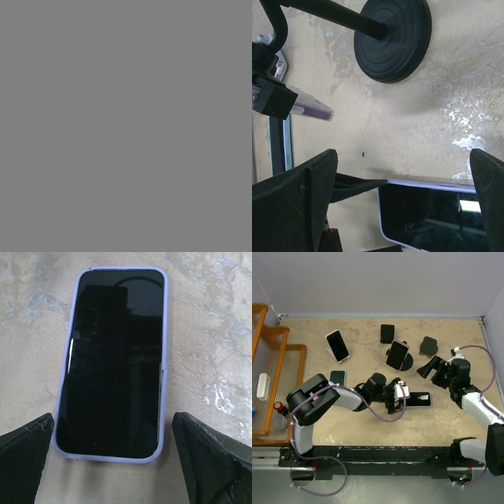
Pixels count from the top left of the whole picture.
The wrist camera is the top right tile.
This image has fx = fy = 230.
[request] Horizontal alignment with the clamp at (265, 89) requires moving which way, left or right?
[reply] left
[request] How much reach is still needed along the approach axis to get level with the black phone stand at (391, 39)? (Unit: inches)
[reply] 6.1
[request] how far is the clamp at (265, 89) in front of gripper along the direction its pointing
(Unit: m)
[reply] 0.042
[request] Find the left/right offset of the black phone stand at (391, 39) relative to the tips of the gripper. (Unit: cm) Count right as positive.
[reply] -1.4
